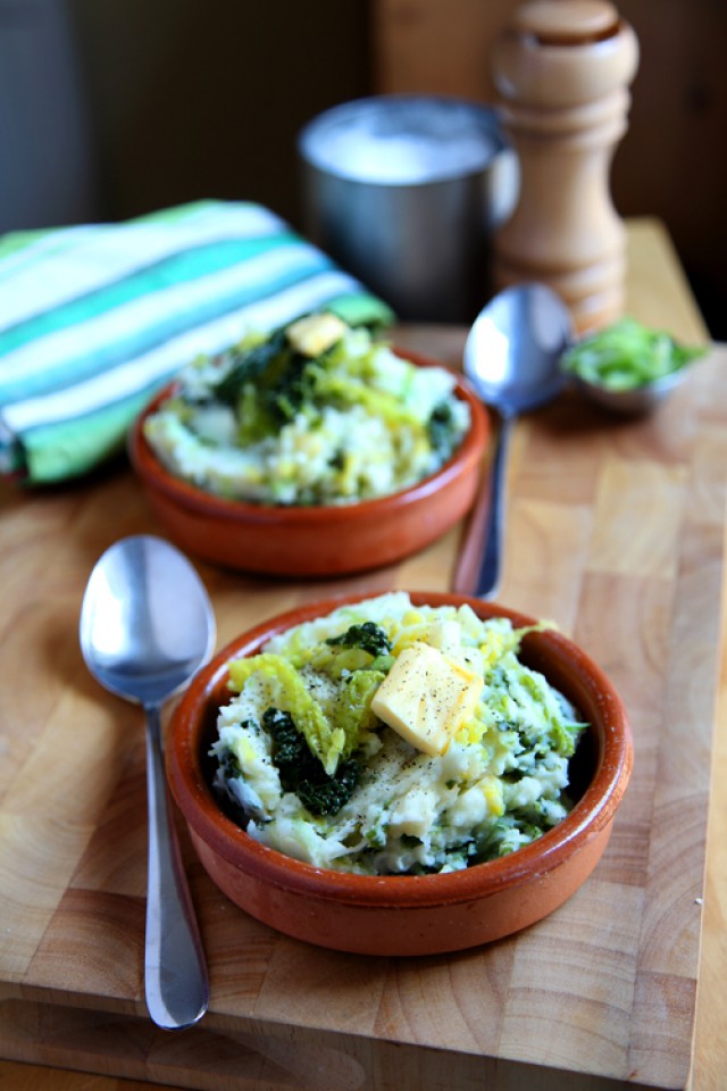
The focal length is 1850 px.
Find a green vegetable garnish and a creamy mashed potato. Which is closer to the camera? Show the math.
Green vegetable garnish: at (627, 356), depth ≈ 76.7 cm
Creamy mashed potato: at (373, 759), depth ≈ 54.4 cm
Compare the depths: 54.4 < 76.7
Closer to the camera: creamy mashed potato
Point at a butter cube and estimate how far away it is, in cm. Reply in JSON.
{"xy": [427, 698], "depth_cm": 52.9}
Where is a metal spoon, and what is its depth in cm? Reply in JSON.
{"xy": [148, 671], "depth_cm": 62.9}
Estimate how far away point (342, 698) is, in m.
0.55
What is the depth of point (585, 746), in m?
0.56
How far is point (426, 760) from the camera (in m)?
0.53
